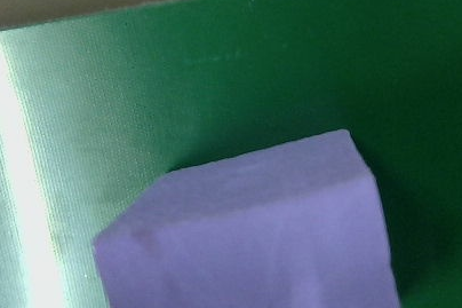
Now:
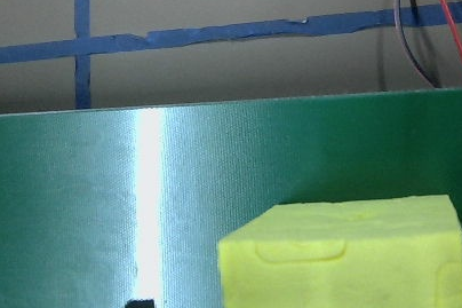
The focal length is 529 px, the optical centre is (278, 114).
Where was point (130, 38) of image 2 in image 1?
out of view
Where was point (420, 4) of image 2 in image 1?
out of view
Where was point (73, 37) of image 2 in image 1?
out of view
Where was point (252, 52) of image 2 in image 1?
out of view
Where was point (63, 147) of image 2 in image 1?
out of view
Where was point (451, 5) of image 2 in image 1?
out of view
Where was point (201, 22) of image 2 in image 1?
out of view
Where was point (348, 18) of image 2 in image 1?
out of view
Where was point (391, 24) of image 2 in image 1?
out of view
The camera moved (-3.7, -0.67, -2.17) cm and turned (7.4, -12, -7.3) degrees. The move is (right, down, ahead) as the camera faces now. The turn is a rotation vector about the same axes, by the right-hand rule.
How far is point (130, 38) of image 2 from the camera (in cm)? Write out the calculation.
In image 1: out of view, so can't triangulate
Depth by eye: about 29.5 cm
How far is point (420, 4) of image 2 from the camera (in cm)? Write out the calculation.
In image 1: out of view, so can't triangulate
Depth by eye: about 25.3 cm
